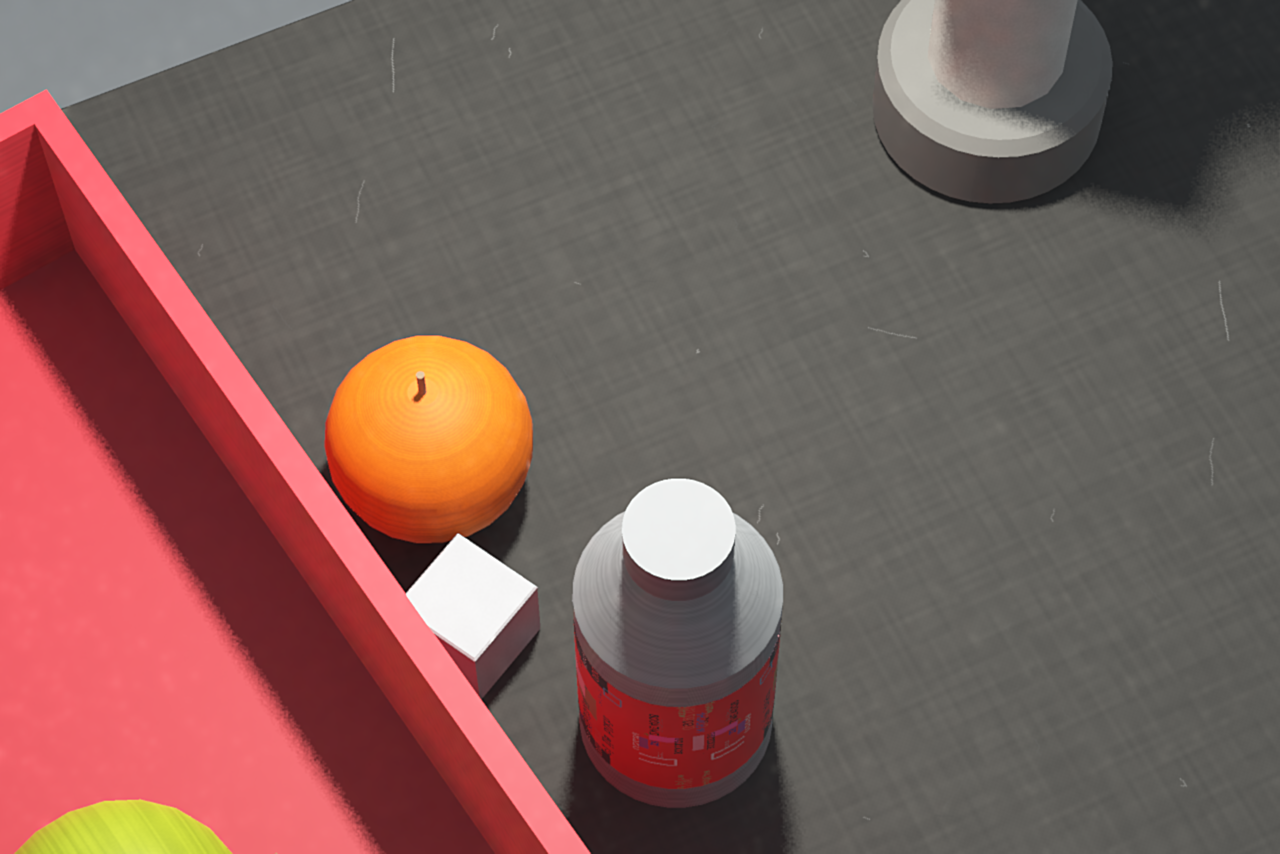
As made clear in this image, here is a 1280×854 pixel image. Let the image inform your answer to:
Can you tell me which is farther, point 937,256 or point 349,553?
point 937,256

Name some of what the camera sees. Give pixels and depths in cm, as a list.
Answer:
- bottle (677, 646): 78.8 cm

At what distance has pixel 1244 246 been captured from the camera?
3.165 ft

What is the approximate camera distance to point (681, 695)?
2.619 ft

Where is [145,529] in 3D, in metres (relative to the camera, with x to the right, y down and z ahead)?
(-0.154, 0.032, 0.913)

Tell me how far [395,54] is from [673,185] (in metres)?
0.109

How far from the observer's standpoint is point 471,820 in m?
0.866

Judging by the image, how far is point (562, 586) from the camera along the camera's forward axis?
0.906m

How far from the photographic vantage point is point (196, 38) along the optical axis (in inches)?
80.29

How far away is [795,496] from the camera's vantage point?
0.921 m

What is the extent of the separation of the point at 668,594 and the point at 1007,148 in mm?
242

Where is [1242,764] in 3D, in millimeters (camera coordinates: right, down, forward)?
(180, 101, 876)

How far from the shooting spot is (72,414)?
933 millimetres

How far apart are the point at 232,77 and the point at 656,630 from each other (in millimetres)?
310

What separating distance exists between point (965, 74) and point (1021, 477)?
0.131 metres

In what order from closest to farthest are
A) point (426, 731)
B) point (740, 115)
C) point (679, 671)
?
point (679, 671)
point (426, 731)
point (740, 115)

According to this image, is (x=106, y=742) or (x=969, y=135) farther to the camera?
(x=969, y=135)

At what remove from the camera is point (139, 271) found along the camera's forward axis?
2.866ft
